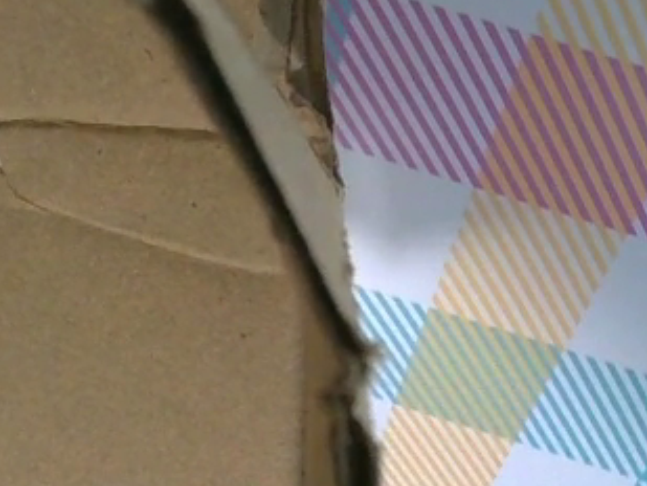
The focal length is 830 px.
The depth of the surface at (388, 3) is 421 mm.
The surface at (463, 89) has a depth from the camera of 435 mm.
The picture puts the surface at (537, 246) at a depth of 472 mm.
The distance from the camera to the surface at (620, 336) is 490 mm.
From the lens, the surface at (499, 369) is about 524 mm away.
